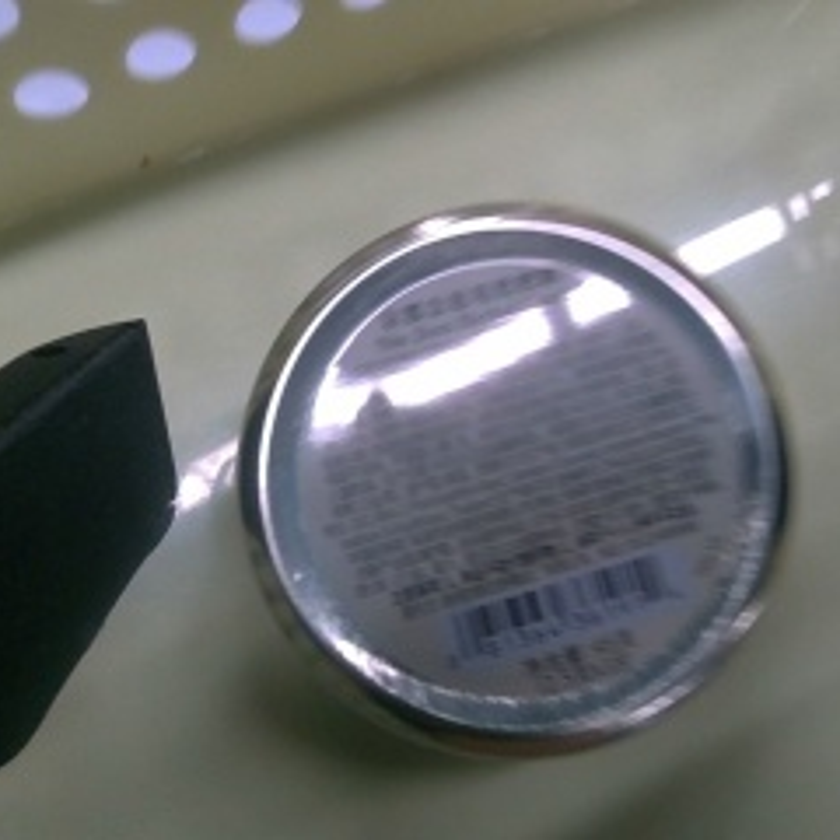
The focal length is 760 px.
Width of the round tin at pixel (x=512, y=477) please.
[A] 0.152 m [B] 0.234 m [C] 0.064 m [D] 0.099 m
C
